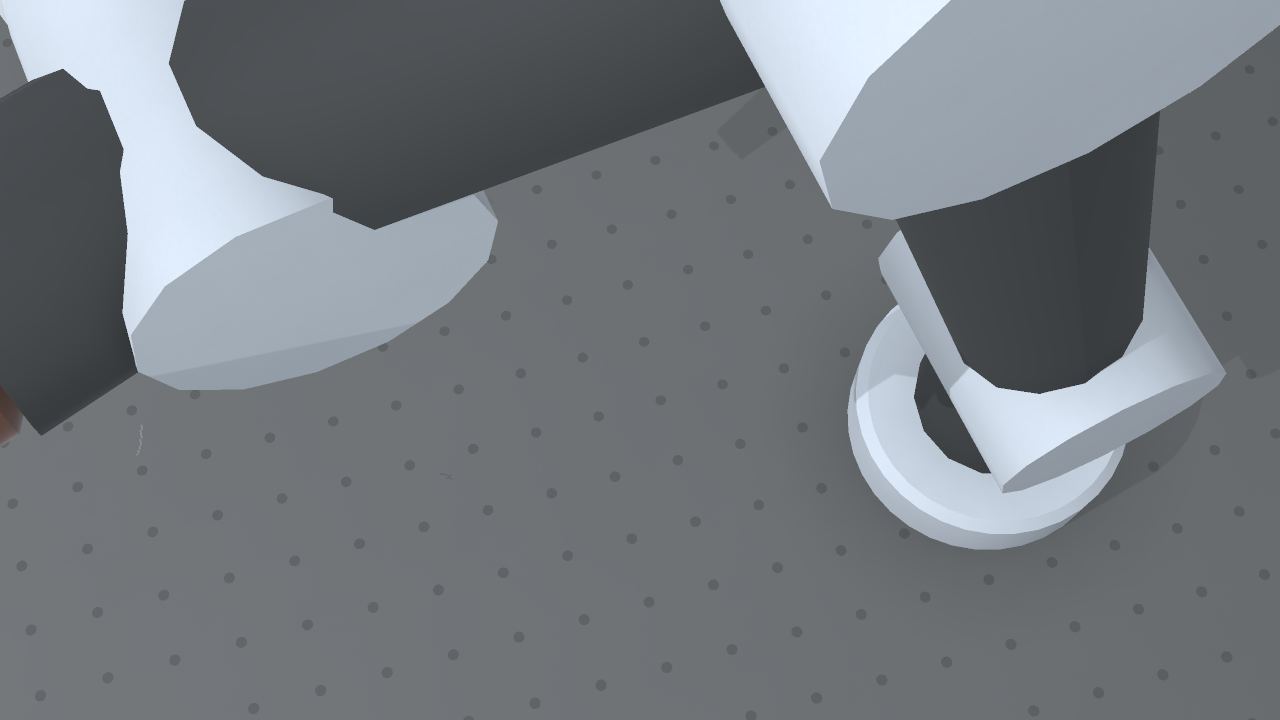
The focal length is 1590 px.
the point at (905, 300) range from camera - 0.512 metres.
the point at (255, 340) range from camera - 0.328 metres.
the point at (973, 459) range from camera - 0.571 metres.
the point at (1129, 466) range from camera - 0.616 metres.
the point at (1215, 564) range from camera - 0.604 metres.
